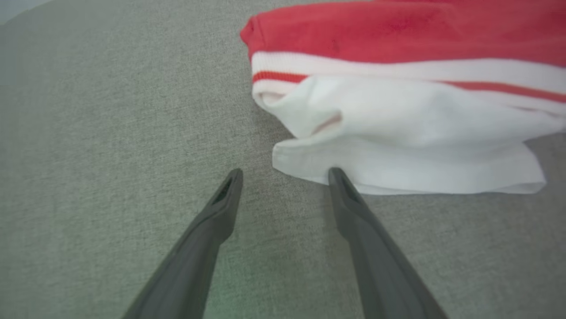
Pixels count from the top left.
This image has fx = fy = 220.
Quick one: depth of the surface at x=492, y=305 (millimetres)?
87 millimetres.
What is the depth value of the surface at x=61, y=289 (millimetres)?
93 millimetres.
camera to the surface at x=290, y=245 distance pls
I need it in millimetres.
97 millimetres.
